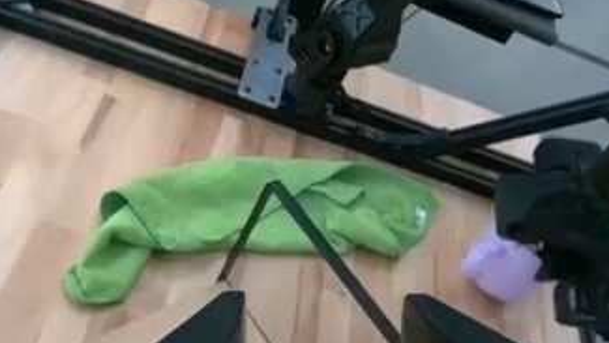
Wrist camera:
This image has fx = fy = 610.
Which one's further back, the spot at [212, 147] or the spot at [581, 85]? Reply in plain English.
I'd go with the spot at [581, 85].
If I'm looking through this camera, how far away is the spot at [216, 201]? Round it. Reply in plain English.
Somewhere near 60cm.
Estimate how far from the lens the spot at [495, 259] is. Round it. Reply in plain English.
64cm, roughly.
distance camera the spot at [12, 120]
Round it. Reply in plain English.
Around 60cm.
